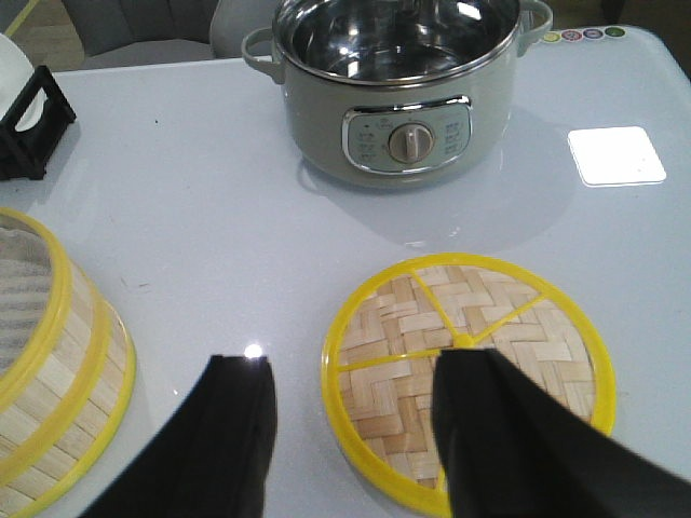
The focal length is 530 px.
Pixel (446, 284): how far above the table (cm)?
approximately 2.8 cm

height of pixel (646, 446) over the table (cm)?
approximately 0.0 cm

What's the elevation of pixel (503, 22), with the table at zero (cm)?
approximately 13.7 cm

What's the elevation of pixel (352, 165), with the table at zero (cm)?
approximately 5.6 cm

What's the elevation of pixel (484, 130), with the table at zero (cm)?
approximately 6.9 cm

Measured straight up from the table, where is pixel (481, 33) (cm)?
approximately 12.8 cm

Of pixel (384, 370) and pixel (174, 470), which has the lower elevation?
pixel (384, 370)

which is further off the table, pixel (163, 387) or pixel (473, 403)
pixel (473, 403)

